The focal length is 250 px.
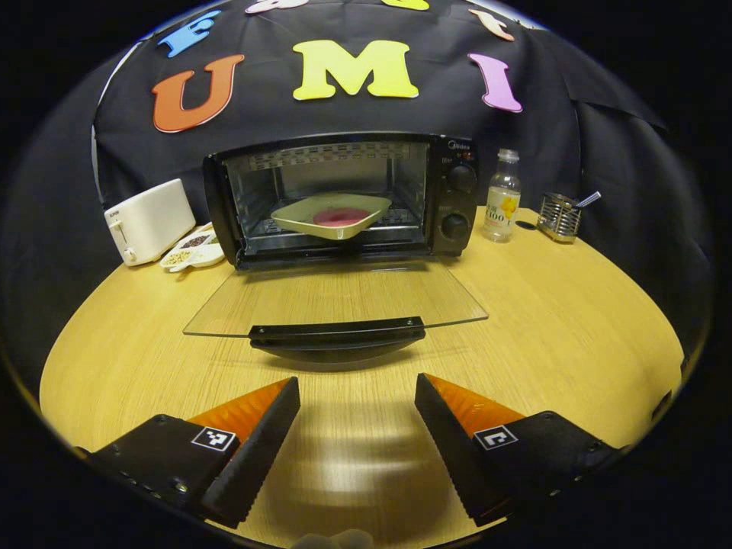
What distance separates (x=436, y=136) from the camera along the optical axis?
23.0cm

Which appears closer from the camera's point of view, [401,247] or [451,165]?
[451,165]

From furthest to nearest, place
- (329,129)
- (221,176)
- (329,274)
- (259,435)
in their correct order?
(329,129) → (329,274) → (221,176) → (259,435)

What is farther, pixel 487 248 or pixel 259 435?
pixel 487 248

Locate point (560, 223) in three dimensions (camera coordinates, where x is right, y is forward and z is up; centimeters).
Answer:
(39.3, 36.4, 12.1)

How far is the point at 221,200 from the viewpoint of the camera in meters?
0.257

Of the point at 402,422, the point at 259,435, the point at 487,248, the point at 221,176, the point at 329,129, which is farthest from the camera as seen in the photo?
the point at 329,129

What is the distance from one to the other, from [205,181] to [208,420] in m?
0.286

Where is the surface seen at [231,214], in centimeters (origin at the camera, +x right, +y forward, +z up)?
(-17.6, 27.6, 9.0)

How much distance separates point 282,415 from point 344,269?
246 mm

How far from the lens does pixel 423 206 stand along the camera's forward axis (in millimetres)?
291

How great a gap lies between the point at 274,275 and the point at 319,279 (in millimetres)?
68

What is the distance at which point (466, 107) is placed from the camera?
1.666 feet

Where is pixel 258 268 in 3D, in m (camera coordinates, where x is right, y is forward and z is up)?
(-0.151, 0.319, 0.010)

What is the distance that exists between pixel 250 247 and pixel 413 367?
0.893 feet

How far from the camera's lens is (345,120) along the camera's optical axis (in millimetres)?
514

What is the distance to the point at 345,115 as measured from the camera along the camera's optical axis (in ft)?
1.662

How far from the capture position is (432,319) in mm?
242

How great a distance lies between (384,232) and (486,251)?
0.175 meters

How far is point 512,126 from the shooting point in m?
0.531

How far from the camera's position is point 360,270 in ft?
1.072

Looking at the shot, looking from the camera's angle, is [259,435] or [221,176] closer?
[259,435]

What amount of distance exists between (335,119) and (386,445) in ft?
2.332
